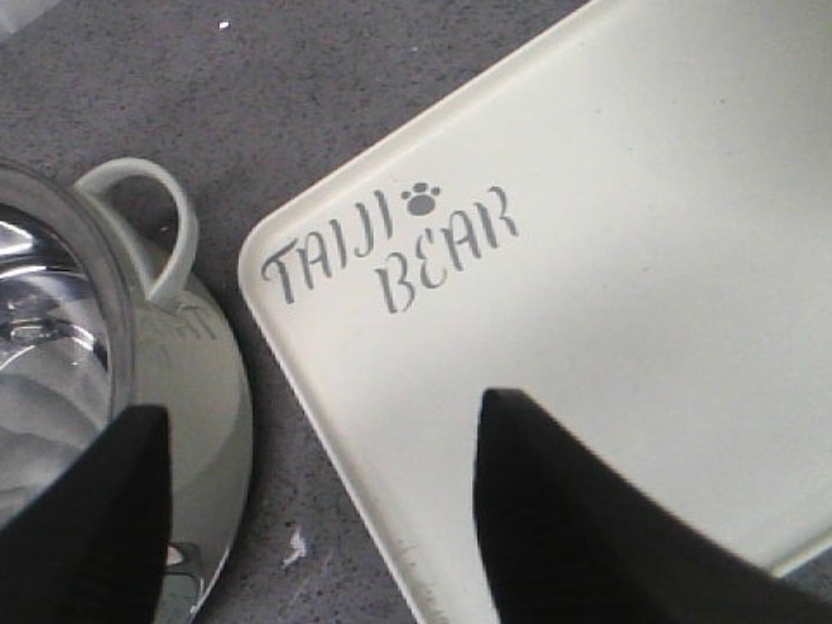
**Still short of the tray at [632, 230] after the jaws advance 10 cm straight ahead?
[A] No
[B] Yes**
B

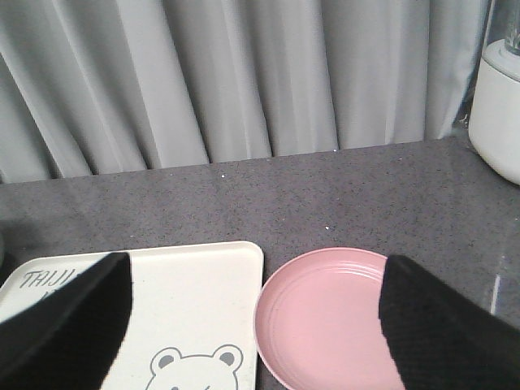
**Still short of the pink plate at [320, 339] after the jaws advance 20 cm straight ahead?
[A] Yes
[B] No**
A

